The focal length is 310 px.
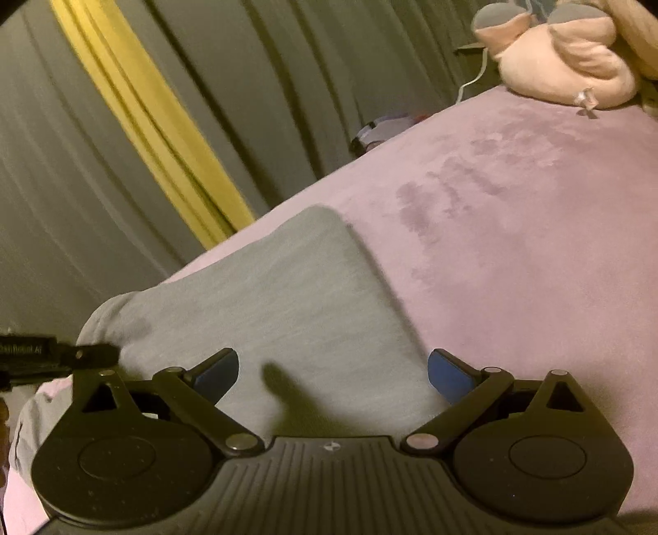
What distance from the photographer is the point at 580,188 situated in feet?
0.639

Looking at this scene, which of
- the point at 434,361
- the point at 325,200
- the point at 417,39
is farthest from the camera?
the point at 417,39

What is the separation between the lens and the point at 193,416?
63 millimetres

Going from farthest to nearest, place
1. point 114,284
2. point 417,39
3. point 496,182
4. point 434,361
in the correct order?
point 114,284 → point 417,39 → point 496,182 → point 434,361

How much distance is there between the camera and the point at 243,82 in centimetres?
85.9

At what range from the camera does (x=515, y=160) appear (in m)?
0.258

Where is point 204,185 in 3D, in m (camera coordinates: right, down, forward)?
(-0.478, -0.347, 1.002)

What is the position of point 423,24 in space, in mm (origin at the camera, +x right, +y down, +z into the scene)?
(351, -1020, 856)

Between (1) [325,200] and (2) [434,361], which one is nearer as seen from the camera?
(2) [434,361]

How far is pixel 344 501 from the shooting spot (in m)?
0.042

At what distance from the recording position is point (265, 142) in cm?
99.6

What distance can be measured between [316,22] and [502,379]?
1212 mm

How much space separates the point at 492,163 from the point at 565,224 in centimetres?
11.9

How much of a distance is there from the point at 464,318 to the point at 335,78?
1097mm

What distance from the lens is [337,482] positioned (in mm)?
46

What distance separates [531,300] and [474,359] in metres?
0.055

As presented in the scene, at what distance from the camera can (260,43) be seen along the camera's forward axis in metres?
0.798

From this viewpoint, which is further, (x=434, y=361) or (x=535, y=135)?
(x=535, y=135)

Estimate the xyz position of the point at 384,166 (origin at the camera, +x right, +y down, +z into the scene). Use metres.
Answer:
(0.064, -0.150, 0.378)

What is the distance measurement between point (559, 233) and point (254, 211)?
102.9 centimetres

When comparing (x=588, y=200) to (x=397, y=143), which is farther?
(x=397, y=143)

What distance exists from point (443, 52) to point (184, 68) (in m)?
0.993

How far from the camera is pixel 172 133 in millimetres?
869
